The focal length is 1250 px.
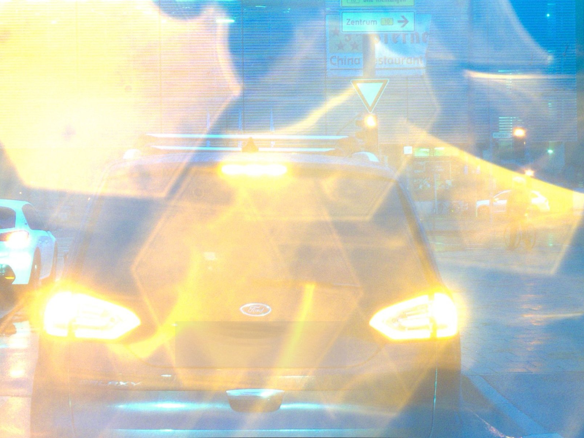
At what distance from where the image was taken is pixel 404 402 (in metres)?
4.69

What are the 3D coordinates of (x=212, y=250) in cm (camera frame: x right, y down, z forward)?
(-30, 12, 472)

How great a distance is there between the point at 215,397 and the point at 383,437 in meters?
0.66

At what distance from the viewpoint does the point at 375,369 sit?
188 inches

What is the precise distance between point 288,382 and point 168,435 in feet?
1.60

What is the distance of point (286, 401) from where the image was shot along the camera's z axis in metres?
4.68

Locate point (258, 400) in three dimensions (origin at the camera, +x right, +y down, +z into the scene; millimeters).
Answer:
(-125, 676, 4688)

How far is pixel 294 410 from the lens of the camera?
4.67 metres

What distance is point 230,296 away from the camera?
4746mm

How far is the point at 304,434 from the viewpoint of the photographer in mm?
4685

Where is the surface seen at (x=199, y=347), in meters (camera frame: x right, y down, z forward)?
(-0.34, 0.48, 4.67)

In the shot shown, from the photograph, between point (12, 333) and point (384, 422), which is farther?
point (12, 333)

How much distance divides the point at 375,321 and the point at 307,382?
346 mm

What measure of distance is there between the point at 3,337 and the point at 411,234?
13735 mm

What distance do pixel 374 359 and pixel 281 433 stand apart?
0.45 meters

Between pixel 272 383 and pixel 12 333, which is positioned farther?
pixel 12 333

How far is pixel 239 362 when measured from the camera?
469 centimetres

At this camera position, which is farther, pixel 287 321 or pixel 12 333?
pixel 12 333

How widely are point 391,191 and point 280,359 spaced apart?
77 centimetres

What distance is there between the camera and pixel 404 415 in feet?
15.2

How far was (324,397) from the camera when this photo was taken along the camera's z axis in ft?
15.4
